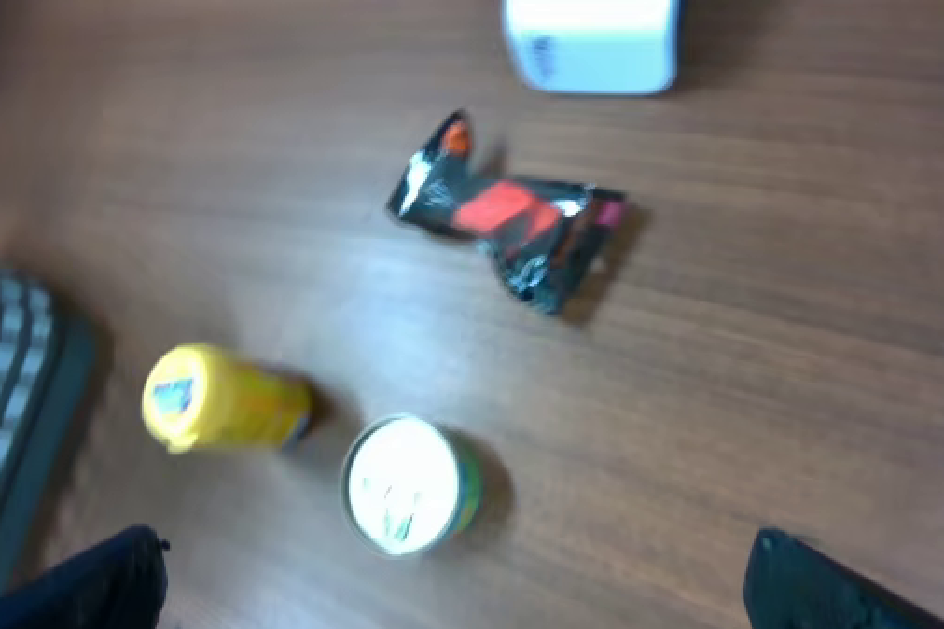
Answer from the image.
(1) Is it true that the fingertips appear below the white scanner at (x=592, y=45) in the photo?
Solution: yes
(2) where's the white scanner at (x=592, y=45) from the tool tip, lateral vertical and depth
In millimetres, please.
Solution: 72 millimeters right / 78 millimeters up / 289 millimeters forward
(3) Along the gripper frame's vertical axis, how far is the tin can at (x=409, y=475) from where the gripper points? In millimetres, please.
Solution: 138 millimeters down
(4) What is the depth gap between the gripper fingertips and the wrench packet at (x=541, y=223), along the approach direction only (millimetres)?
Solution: 273 millimeters
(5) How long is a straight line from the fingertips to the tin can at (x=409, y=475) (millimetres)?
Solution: 244 millimeters
